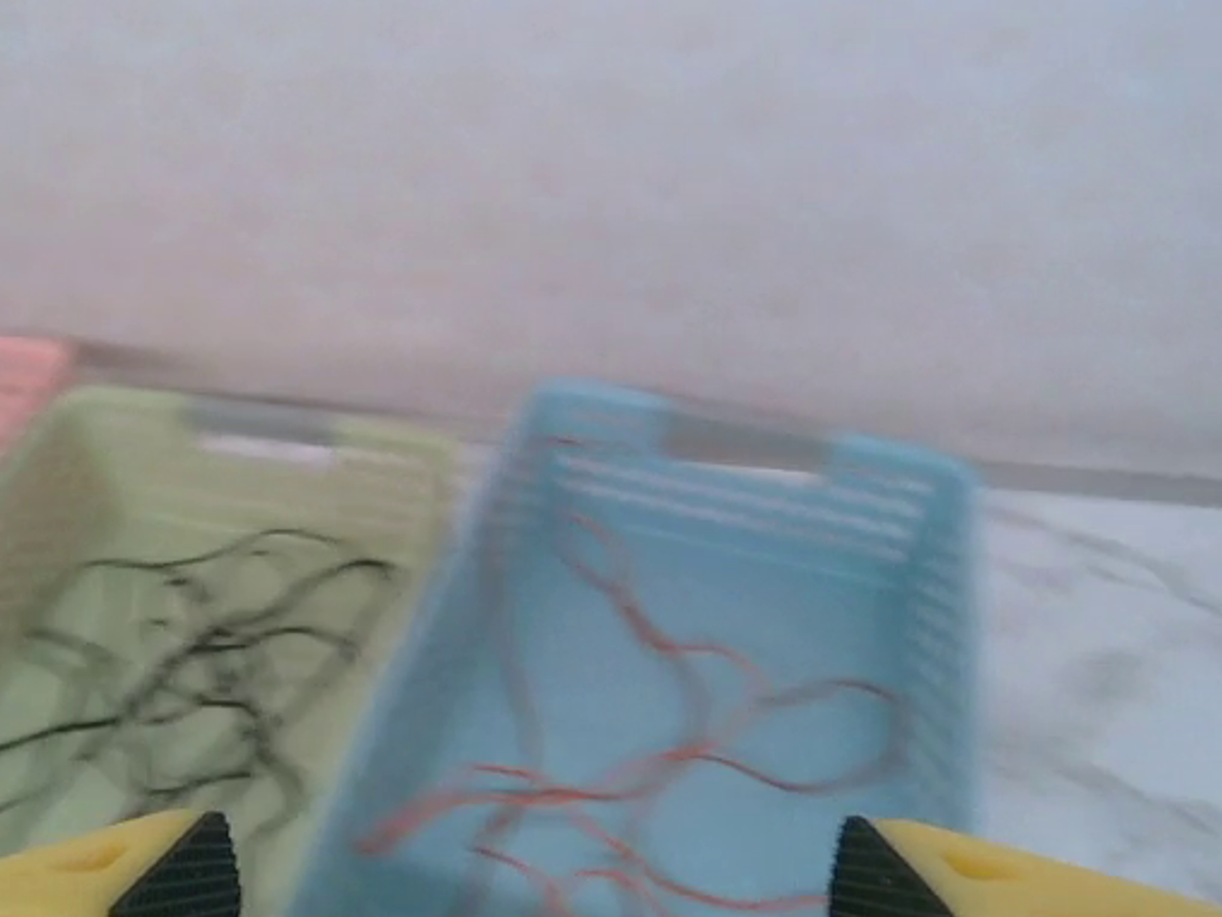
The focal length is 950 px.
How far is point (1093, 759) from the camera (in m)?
0.414
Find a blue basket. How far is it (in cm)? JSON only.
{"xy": [915, 492], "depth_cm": 43.6}
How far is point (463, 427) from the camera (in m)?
0.592
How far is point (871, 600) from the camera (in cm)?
46.8
